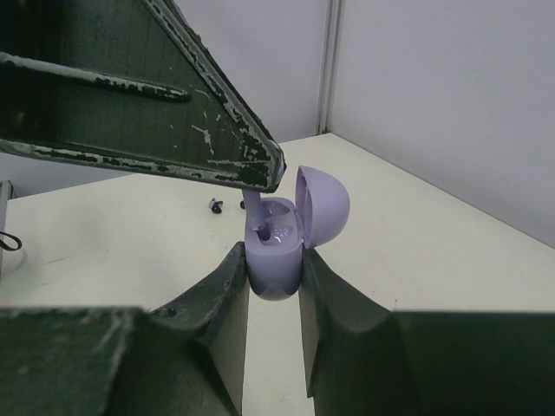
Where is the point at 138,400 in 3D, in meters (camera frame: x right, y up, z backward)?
(-0.015, -0.021, -0.037)

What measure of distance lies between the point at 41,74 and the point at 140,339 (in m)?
0.09

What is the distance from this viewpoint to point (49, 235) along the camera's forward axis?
489 millimetres

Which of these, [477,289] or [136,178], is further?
[136,178]

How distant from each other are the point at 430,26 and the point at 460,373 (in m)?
0.72

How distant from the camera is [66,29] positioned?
8.7cm

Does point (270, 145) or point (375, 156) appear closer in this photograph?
point (270, 145)

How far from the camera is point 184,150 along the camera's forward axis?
0.322 ft

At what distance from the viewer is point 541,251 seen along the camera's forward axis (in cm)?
50.1

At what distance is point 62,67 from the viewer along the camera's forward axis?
88 millimetres

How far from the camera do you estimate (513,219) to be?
57.3 centimetres

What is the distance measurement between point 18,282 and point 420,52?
745 mm

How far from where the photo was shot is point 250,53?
2.426 ft

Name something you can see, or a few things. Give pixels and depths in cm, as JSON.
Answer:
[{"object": "lavender charging case", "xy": [276, 269], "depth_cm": 11.4}]

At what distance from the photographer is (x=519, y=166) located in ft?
1.79

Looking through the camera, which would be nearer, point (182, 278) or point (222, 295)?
point (222, 295)

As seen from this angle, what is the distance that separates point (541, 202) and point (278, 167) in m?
0.60

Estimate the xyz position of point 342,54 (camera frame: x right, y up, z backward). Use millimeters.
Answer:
(153, 378, -813)
